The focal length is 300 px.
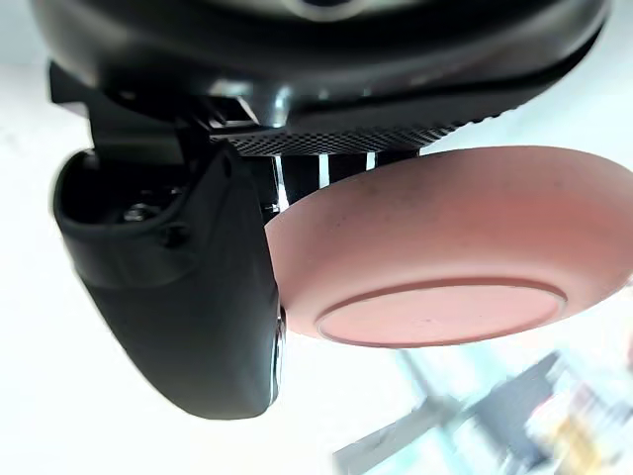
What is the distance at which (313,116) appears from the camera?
0.062 metres

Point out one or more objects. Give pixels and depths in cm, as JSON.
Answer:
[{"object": "pink cup", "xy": [446, 247], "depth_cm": 7.0}]

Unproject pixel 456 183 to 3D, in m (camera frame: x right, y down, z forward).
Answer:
(0.030, -0.013, 0.068)

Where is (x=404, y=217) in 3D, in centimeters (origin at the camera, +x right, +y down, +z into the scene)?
(1.9, -0.6, 6.9)

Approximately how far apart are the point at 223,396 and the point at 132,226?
41 millimetres

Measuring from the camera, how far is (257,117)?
0.062 m

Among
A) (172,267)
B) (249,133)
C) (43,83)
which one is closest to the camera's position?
(172,267)

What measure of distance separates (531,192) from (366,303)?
48mm

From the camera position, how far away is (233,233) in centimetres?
5.0

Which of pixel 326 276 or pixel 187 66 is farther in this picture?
pixel 326 276

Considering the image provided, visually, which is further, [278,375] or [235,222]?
[278,375]

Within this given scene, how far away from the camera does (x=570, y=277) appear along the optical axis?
7.9cm

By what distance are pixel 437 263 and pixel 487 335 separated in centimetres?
8.3

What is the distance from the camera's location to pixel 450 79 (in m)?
0.051

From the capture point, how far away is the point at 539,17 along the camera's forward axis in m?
0.042

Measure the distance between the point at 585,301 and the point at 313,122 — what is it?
0.097 meters

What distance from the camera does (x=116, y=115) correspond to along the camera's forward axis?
0.137 ft

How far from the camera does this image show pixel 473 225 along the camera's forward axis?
0.068 m
